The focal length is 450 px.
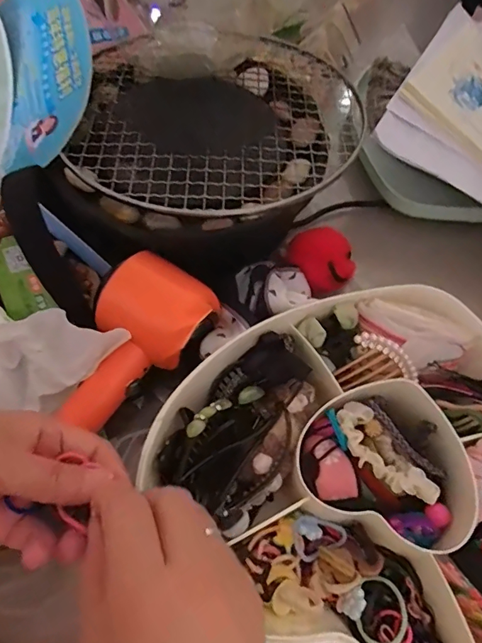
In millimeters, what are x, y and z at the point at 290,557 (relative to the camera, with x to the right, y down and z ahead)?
(32, 152, 290)

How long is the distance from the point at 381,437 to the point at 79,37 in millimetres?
388

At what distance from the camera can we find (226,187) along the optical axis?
35.0 centimetres

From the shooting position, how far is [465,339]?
331 mm

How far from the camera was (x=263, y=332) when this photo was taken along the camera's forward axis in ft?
1.071

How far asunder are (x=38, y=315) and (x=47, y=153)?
14.8cm

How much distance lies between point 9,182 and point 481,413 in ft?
1.222

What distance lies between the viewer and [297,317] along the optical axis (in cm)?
33.7

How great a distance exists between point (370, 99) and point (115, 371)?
43.5cm

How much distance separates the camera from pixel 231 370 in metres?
0.329

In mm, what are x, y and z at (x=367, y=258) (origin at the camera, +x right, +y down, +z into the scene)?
(128, -64, 456)

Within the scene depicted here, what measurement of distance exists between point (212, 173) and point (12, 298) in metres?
0.179

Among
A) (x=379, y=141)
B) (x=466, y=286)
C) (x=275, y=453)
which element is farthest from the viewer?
(x=466, y=286)

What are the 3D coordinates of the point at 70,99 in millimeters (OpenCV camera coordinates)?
(-137, -179, 363)

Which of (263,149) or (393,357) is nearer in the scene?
(393,357)

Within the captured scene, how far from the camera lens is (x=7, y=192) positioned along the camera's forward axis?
1.096 ft

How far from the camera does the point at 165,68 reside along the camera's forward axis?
17.24 inches

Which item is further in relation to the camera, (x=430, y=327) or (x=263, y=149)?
(x=263, y=149)

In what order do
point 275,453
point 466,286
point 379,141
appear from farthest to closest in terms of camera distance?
1. point 466,286
2. point 379,141
3. point 275,453

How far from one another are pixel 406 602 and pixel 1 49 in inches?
21.20

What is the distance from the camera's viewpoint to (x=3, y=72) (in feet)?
1.308

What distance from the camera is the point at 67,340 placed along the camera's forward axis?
313mm

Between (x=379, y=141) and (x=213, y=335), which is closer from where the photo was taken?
(x=213, y=335)
